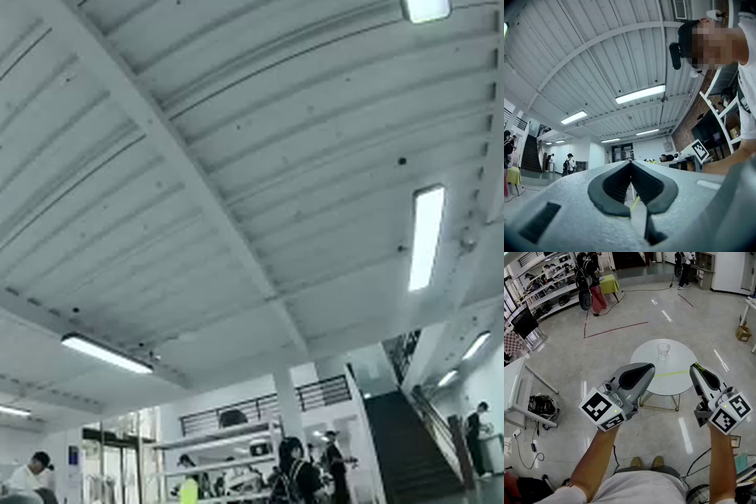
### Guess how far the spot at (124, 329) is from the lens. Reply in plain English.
From the lens, the spot at (124, 329) is about 327cm away.

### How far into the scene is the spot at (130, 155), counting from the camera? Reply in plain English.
Relative to the camera, the spot at (130, 155) sits at a depth of 191cm.

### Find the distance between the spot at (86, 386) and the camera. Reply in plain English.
In this image, the depth of the spot at (86, 386) is roughly 414cm.

